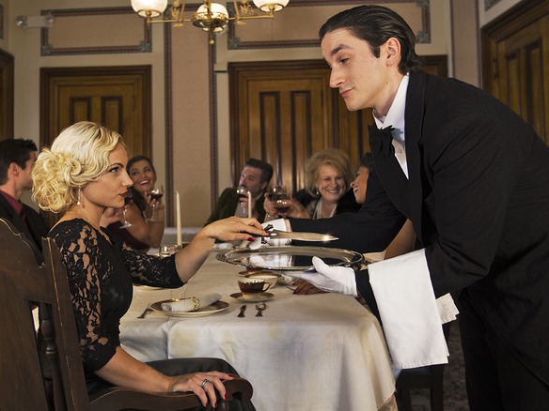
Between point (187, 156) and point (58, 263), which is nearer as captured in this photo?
point (58, 263)

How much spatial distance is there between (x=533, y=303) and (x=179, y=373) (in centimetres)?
95

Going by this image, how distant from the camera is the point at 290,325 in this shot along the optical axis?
61.0 inches

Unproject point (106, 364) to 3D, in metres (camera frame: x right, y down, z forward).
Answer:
(-0.40, 0.38, 1.32)

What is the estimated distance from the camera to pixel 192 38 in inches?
234

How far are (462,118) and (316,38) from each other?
507 centimetres

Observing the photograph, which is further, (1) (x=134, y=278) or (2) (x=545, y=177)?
(1) (x=134, y=278)

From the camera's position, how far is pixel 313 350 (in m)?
1.53

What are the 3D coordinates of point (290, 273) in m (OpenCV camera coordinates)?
(0.03, 0.13, 1.08)

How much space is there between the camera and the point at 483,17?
16.7 ft

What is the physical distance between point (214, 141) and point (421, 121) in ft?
16.2

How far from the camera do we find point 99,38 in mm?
6068

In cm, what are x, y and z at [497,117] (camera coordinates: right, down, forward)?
(44, -17, 106)

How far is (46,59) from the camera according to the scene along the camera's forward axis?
608 cm

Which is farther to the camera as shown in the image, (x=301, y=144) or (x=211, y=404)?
(x=301, y=144)

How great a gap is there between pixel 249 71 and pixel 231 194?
74.7 inches

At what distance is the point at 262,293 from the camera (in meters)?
1.86

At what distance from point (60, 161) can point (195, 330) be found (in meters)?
0.61

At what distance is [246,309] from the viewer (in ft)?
5.68

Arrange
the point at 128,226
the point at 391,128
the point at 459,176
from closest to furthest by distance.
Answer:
1. the point at 459,176
2. the point at 391,128
3. the point at 128,226

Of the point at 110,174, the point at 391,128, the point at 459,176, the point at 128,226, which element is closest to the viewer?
the point at 459,176

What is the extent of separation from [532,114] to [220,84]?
3.16 metres

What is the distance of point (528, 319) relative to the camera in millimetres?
1130
